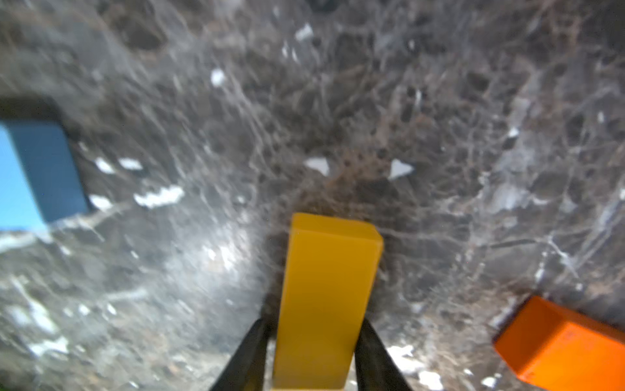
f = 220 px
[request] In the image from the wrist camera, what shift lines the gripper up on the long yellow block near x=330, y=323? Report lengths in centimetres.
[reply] right 0.7, up 1.9
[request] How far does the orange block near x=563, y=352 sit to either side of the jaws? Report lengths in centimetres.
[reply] right 9.6
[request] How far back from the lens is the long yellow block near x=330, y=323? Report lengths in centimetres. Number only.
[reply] 7.5
